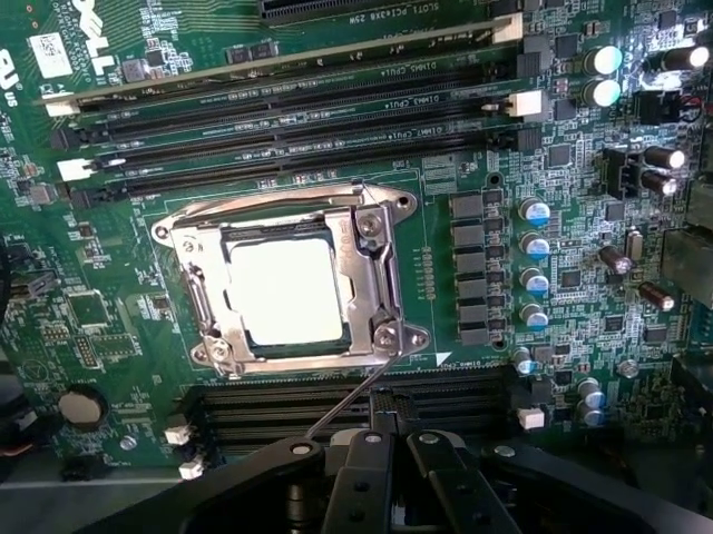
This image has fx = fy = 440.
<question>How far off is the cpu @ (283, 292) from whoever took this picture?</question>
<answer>16.5 cm or so.</answer>
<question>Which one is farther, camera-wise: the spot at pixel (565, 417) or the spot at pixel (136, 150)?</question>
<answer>The spot at pixel (565, 417).</answer>
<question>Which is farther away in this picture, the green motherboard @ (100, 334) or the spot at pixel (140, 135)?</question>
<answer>The green motherboard @ (100, 334), I'd say.</answer>
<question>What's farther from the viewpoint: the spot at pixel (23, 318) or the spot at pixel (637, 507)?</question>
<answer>The spot at pixel (23, 318) is farther.</answer>
